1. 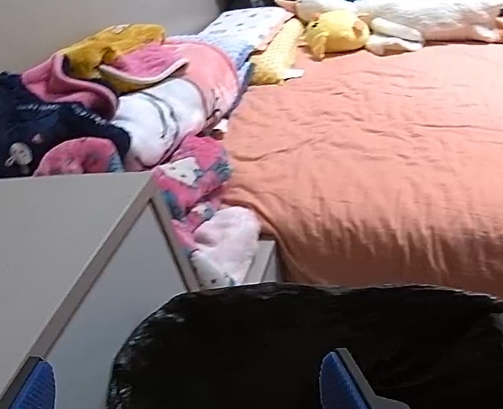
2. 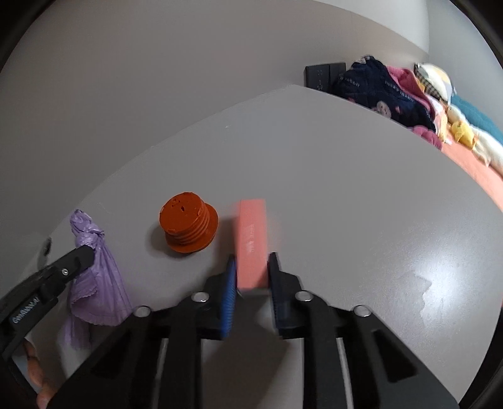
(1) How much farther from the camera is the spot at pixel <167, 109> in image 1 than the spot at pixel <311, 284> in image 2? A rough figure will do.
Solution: 72 cm
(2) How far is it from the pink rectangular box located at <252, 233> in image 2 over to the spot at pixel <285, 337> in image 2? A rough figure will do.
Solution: 7 cm
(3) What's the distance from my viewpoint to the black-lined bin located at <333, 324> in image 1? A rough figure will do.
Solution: 38 cm
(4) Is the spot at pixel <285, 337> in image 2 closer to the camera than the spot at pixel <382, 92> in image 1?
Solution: yes
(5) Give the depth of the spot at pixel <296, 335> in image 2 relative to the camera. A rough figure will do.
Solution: 7 cm
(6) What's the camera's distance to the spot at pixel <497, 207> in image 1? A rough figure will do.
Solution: 71 cm
